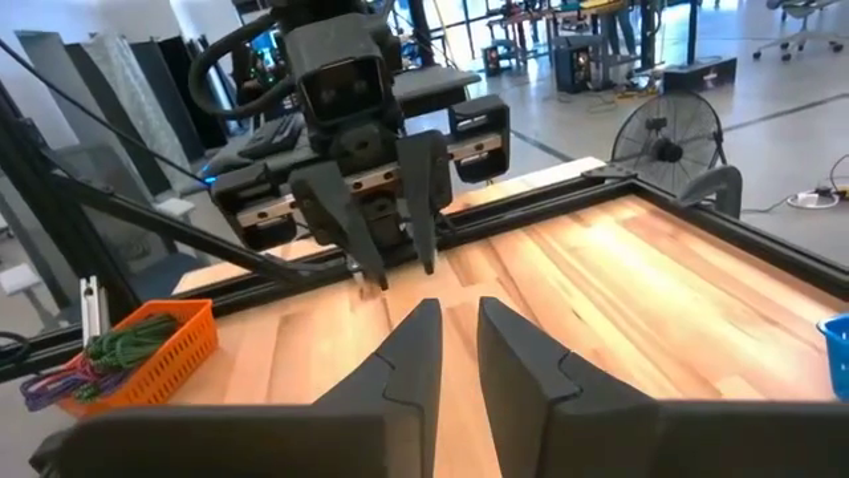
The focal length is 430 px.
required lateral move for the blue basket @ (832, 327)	right
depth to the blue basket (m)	0.284
